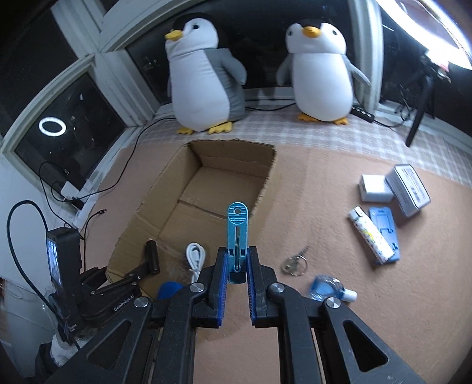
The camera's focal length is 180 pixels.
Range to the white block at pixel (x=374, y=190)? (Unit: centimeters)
19.2 cm

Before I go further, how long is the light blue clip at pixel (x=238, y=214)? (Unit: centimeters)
5.3 cm

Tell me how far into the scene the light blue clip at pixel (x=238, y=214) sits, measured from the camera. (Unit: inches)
4.4 in

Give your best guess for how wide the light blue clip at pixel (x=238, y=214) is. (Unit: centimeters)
1.2 cm

